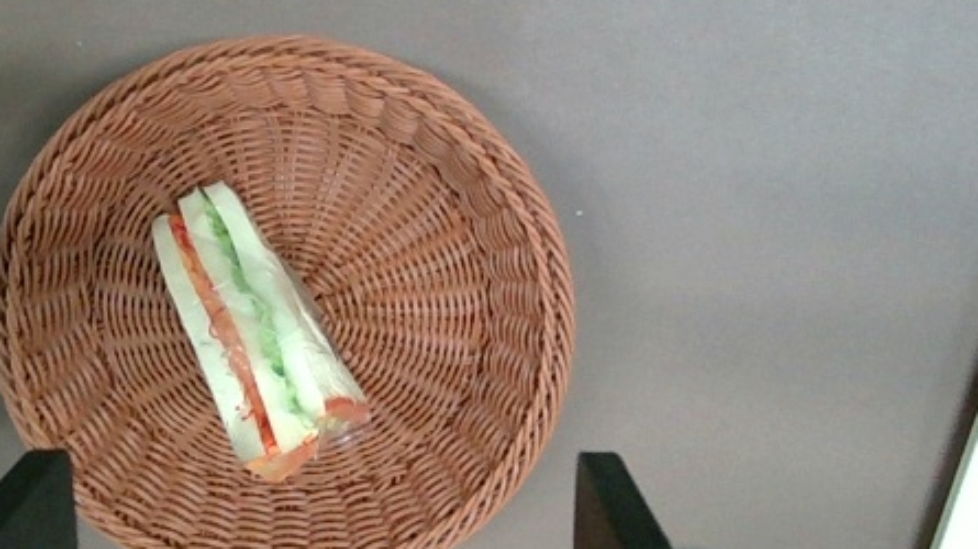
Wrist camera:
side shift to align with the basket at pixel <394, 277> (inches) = right 0.5
